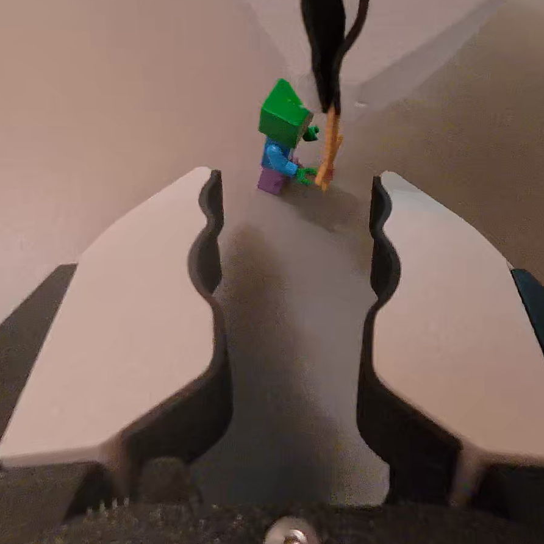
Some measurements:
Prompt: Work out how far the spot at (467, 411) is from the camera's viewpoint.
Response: The camera is 6.8 cm from the spot at (467, 411).

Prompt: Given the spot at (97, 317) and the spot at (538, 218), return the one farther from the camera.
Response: Farther: the spot at (538, 218)

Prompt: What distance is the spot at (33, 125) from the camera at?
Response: That's 16.6 cm.

